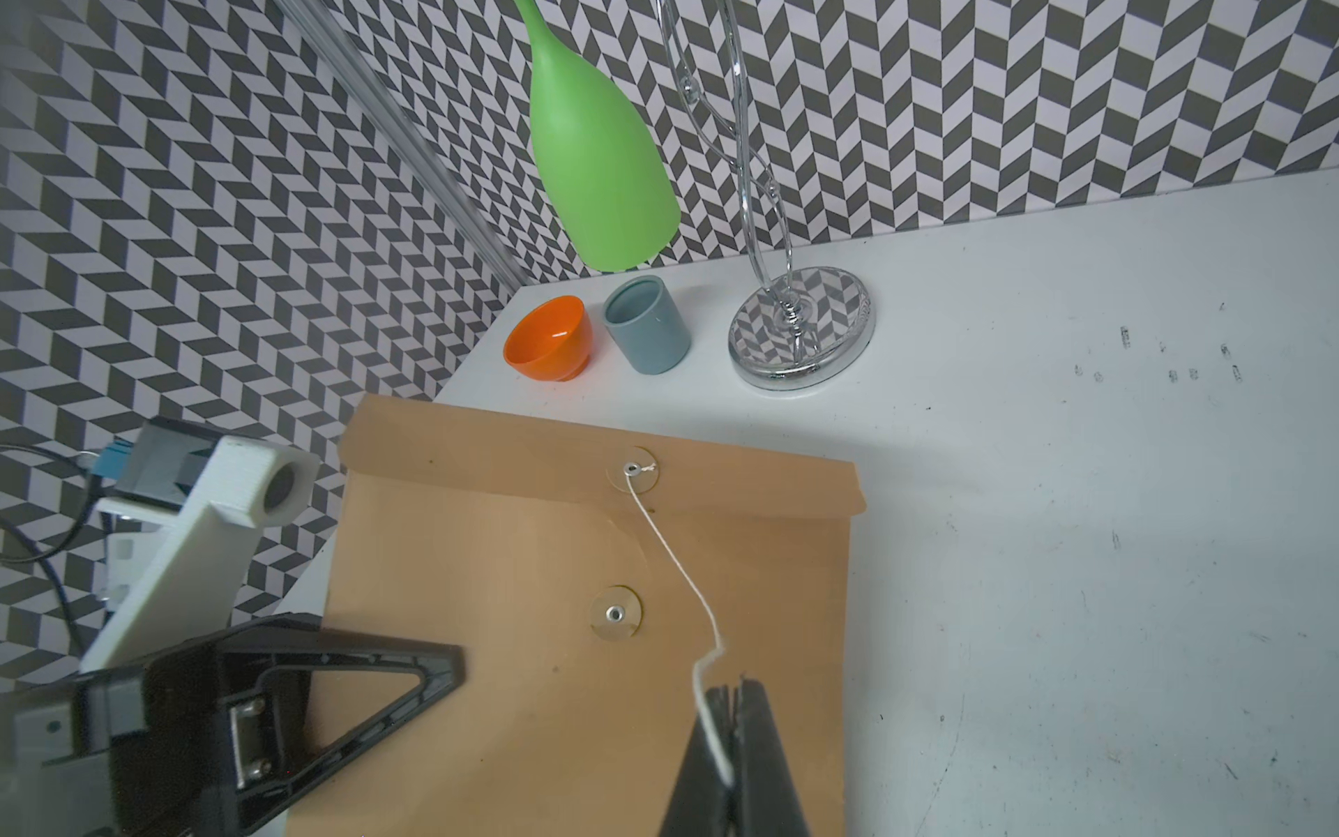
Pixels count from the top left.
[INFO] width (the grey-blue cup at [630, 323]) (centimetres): 7.1
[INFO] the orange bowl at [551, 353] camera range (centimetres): 53.2
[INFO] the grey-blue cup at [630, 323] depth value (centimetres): 46.6
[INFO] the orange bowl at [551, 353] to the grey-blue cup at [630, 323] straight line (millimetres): 120
